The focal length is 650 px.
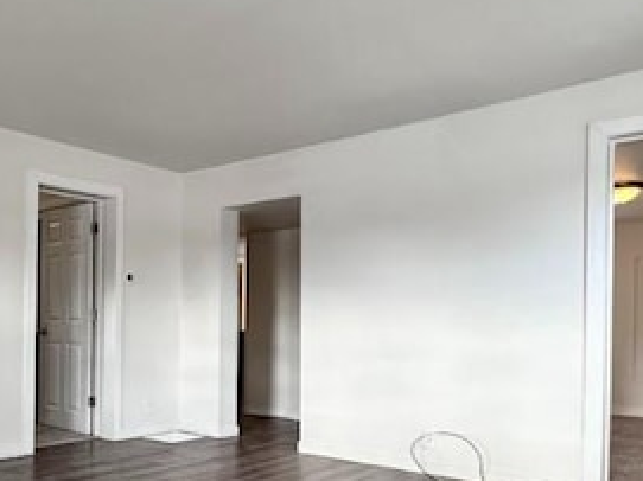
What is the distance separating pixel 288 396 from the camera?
294 inches

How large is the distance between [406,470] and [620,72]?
2.76 m

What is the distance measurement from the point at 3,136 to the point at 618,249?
7363 mm

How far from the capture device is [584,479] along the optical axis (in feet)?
13.7

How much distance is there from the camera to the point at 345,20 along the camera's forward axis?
134 inches

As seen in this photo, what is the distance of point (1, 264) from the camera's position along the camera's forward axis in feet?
14.9

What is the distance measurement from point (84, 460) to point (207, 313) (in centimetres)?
196

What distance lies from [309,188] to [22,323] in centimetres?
254

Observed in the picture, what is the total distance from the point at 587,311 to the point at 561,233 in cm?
50

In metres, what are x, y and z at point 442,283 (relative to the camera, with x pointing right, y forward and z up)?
(0.78, 4.85, -0.33)

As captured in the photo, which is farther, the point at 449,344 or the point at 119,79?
the point at 449,344

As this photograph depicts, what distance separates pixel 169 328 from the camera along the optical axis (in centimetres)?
609

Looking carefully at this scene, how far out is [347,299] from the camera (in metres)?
5.22

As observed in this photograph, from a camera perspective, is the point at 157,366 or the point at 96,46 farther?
the point at 157,366

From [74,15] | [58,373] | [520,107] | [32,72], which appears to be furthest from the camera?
[58,373]

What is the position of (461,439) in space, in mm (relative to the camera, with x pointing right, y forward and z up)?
(904, 4617, -1379)

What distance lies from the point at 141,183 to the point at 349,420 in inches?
111

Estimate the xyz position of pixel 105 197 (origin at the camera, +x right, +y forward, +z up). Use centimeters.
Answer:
(-192, 561, 37)

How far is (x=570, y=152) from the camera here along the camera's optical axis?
178 inches

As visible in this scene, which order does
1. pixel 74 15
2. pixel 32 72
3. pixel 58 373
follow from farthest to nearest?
1. pixel 58 373
2. pixel 32 72
3. pixel 74 15

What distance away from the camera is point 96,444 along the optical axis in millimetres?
5099

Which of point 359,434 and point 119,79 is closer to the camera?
point 119,79

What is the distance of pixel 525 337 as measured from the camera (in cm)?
450
